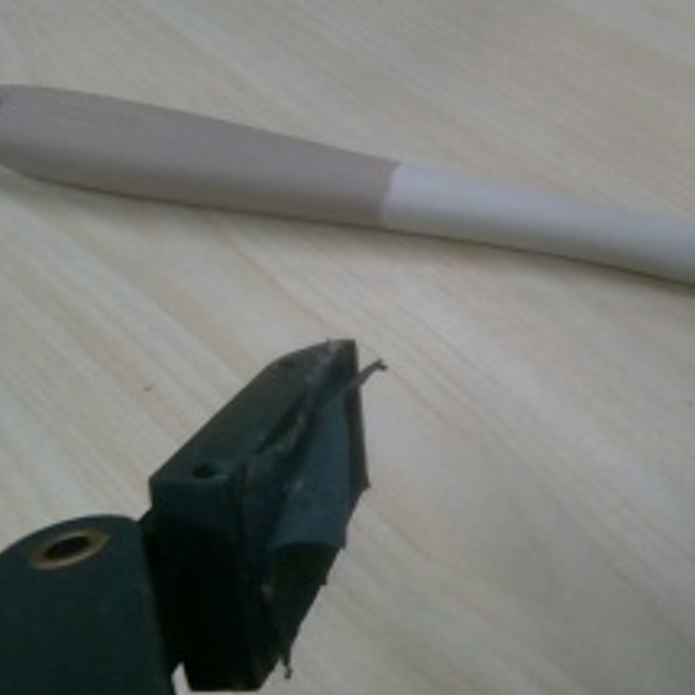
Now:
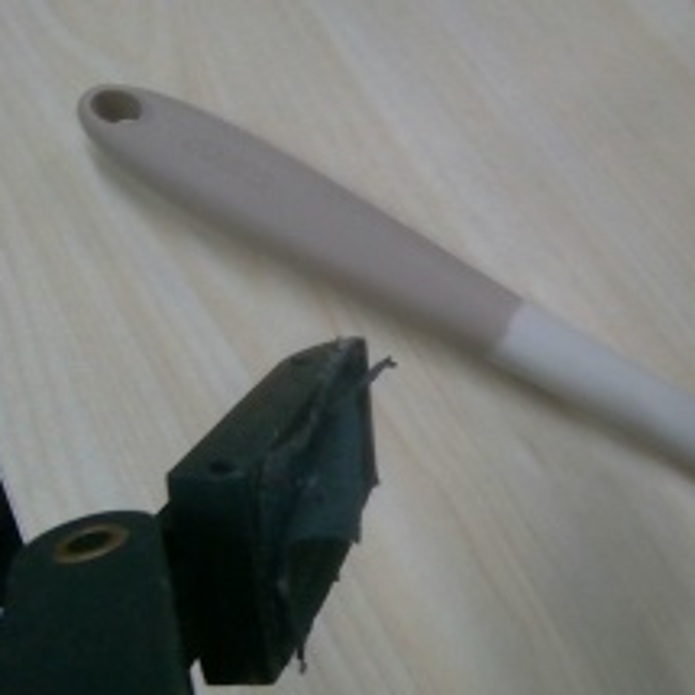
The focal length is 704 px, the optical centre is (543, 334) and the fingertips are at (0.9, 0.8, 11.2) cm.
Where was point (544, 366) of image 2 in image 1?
[432, 211]
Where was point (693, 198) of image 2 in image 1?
[539, 67]
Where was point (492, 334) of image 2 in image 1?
[376, 195]
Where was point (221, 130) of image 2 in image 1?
[80, 99]
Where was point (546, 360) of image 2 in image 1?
[431, 204]
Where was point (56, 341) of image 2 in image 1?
out of view
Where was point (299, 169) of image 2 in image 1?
[162, 113]
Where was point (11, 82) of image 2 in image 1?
out of view
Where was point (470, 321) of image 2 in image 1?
[351, 189]
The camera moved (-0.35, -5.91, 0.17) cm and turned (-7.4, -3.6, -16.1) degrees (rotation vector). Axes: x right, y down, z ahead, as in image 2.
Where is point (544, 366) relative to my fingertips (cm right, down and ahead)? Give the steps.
Match in image 1: (432, 211)
Lens distortion: small
Without the rotation = (432, 211) rotated by (7.4, 3.6, 16.1) degrees = (526, 96)
Disparity in y = 96 − 366 = -270 px
Pixels from centre = 96 − 334 = -238 px
Depth = (focal length × move down − pixels from centre × move ahead) ÷ disparity = (704 × (-5.91) − (-238) × 0.17) ÷ (-270) = (-4160.64 − (-40.46)) ÷ (-270) = -4120.18 ÷ (-270) = 15.3 cm
Right of the camera = (x − centre x) × depth ÷ focal length = (544 − 543) × 15.3 ÷ 704 = 0.0 cm
Down from the camera = (y − centre y) × depth ÷ focal length = (366 − 334) × 15.3 ÷ 704 = 0.7 cm
From the fingertips = (right, down, depth) − fingertips = (0.0, 0.7, 15.3) − (0.9, 0.8, 11.2) = (-0.9, -0.1, 4.1) cm
Between the fingers? no
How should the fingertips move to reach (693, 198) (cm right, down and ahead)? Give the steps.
Match in image 1: (539, 67)
Lens distortion: small
Without the rotation = (539, 67) rotated by (7.4, 3.6, 16.1) degrees = (676, -27)
Disparity in y = -27 − 198 = -225 px
Pixels from centre = -27 − 334 = -361 px
Depth = (focal length × move down − pixels from centre × move ahead) ÷ disparity = (704 × (-5.91) − (-361) × 0.17) ÷ (-225) = (-4160.64 − (-61.37)) ÷ (-225) = -4099.27 ÷ (-225) = 18.2 cm
Right of the camera = (x − centre x) × depth ÷ focal length = (693 − 543) × 18.2 ÷ 704 = 3.9 cm
Down from the camera = (y − centre y) × depth ÷ focal length = (198 − 334) × 18.2 ÷ 704 = -3.5 cm
From the fingertips = (right, down, depth) − fingertips = (3.9, -3.5, 18.2) − (0.9, 0.8, 11.2) = (3.0, -4.3, 7.0) cm
Between the fingers? no
